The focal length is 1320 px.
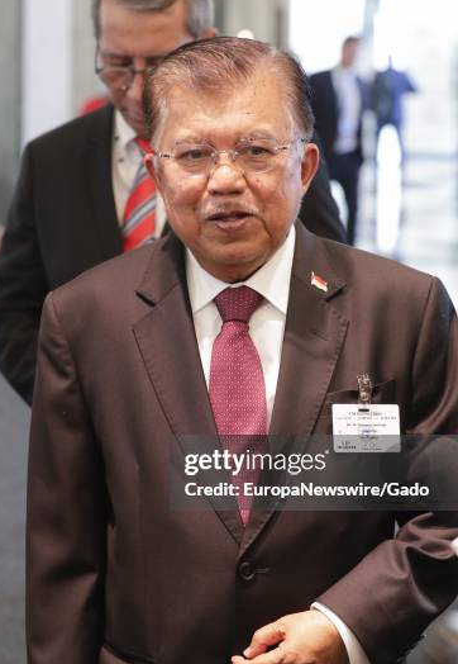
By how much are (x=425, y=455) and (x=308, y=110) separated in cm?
52

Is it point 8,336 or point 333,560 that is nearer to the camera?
point 333,560

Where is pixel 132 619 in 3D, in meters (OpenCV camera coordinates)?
(-0.13, 0.40, 1.83)

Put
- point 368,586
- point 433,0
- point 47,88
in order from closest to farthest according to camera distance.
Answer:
point 368,586, point 47,88, point 433,0

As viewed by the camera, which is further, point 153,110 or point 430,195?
point 430,195

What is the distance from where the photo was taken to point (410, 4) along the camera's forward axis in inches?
533

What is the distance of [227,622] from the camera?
177 centimetres

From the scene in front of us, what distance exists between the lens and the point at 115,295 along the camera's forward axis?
1.90m

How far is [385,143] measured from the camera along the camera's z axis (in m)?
12.8

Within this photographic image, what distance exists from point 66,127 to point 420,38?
11.3 metres

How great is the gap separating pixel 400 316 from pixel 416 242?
11833mm

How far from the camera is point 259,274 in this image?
1.88m

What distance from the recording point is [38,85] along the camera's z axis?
10.2m

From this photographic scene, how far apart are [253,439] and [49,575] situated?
38 cm

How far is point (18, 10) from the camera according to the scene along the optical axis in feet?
33.8

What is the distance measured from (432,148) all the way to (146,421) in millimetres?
13180

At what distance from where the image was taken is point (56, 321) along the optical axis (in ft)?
6.19

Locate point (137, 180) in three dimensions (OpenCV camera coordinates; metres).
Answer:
(-0.19, -0.31, 2.73)

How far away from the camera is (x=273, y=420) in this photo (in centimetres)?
176

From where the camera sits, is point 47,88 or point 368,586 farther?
point 47,88

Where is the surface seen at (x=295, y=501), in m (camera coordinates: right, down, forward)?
(0.09, 0.22, 1.73)

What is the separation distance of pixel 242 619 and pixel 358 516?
0.21 m

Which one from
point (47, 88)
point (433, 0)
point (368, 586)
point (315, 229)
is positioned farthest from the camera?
point (433, 0)
